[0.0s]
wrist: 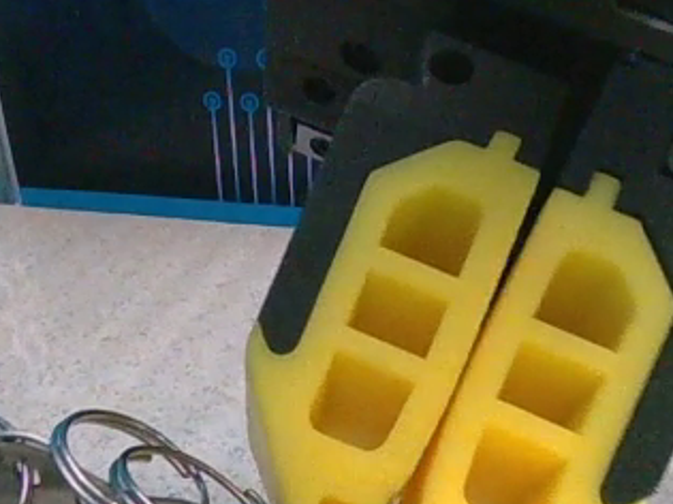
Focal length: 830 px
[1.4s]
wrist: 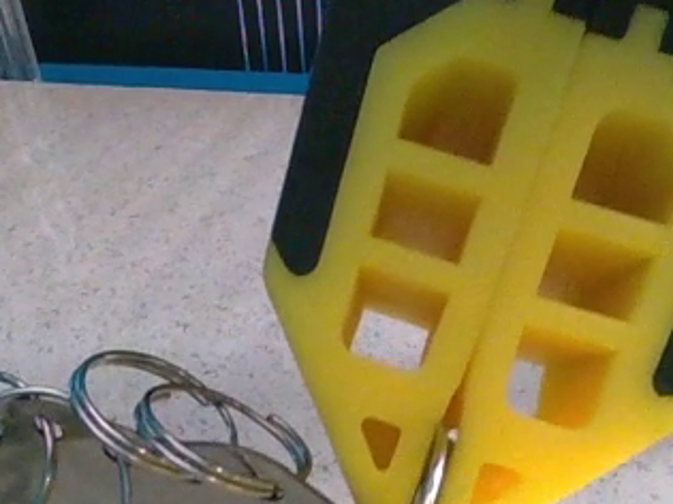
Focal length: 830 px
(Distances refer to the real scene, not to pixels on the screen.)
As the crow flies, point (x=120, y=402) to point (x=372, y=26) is 33.4 centimeters.
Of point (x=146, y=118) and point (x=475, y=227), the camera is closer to point (x=475, y=227).
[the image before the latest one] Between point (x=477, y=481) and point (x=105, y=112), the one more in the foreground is point (x=477, y=481).
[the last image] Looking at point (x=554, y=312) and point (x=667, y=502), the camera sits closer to point (x=554, y=312).
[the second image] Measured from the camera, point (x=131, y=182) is 58.7 centimeters away.
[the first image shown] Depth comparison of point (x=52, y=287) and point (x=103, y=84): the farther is point (x=103, y=84).
